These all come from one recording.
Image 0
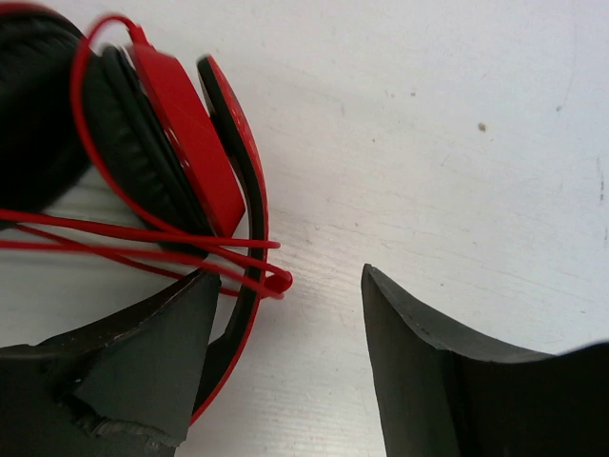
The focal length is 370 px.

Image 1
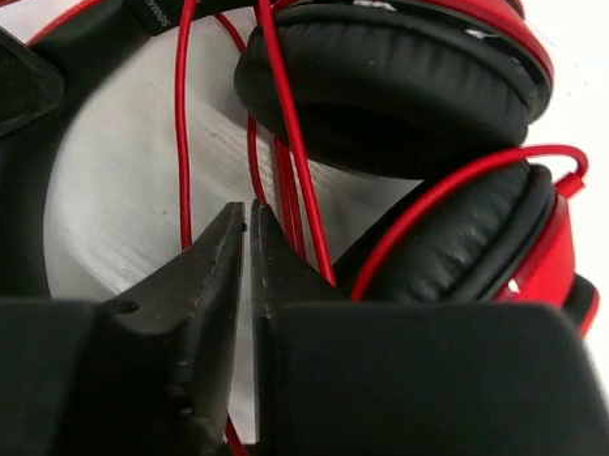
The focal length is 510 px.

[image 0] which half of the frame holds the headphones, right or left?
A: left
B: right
A

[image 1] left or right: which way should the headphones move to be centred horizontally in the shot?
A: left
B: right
A

